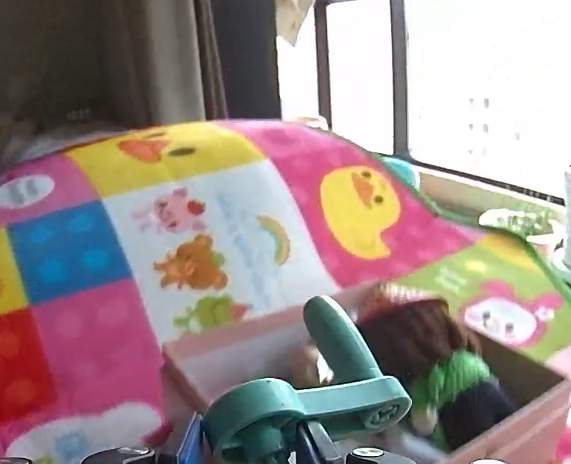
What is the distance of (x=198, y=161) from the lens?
61.2cm

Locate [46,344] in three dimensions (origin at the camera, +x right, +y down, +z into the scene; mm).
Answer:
(-204, 93, 435)

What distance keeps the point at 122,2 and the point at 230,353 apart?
0.761m

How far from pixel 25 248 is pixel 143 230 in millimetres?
116

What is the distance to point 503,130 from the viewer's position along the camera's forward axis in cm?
250.0

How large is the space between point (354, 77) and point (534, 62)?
1.226 m

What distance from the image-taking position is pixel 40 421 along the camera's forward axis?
0.388 m

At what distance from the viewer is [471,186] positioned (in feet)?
8.108

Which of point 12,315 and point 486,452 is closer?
point 486,452

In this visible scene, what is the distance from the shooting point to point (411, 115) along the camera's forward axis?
2957 mm

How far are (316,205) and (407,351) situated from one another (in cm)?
33.0

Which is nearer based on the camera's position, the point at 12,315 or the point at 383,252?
the point at 12,315

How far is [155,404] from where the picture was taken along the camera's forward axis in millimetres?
412

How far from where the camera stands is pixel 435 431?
0.293 m

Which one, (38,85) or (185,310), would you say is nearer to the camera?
(185,310)

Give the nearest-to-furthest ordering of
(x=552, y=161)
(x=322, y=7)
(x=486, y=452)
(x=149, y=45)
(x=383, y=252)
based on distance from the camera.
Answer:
(x=486, y=452) → (x=383, y=252) → (x=149, y=45) → (x=552, y=161) → (x=322, y=7)

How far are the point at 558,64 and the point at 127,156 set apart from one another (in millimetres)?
2167

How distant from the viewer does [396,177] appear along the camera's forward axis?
70.5 centimetres

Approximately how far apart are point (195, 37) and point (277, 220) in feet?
1.568

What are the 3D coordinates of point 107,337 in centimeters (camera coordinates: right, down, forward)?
(-15.6, 9.1, 46.0)

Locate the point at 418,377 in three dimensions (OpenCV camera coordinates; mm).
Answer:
(78, 83, 308)

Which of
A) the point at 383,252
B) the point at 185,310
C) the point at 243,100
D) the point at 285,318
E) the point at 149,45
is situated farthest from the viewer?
the point at 243,100

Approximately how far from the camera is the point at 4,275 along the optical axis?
0.450 metres
